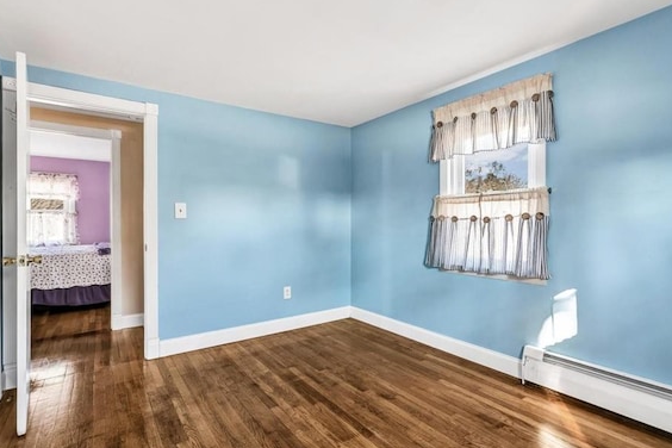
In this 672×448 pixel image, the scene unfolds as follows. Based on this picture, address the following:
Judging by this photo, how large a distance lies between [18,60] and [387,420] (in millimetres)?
2751

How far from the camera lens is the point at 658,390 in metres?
1.85

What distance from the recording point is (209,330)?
3.14 meters

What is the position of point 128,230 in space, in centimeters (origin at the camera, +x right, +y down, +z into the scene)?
(-233, 8, 387)

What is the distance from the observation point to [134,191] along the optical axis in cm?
391

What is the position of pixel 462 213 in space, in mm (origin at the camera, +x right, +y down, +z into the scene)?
(1040, -80, 2874)

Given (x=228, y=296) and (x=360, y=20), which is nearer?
(x=360, y=20)

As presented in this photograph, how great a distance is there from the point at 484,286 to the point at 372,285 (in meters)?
1.32

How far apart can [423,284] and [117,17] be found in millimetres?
2943

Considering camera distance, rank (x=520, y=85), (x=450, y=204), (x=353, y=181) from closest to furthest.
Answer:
(x=520, y=85), (x=450, y=204), (x=353, y=181)

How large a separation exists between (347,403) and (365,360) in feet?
2.29

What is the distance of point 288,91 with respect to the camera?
298 centimetres

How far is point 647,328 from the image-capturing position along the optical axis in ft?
6.32

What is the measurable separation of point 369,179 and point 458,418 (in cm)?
248

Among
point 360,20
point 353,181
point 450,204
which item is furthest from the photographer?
point 353,181

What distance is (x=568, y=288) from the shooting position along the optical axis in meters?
2.25

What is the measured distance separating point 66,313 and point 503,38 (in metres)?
5.38

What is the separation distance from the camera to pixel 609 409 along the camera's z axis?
2.02 meters

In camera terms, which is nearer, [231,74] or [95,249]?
[231,74]

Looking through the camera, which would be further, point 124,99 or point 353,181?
point 353,181

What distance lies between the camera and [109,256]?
4630 millimetres

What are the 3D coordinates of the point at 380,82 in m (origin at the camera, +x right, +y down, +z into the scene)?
(0.36, -1.14, 2.84)

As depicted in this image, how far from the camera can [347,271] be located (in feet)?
13.4
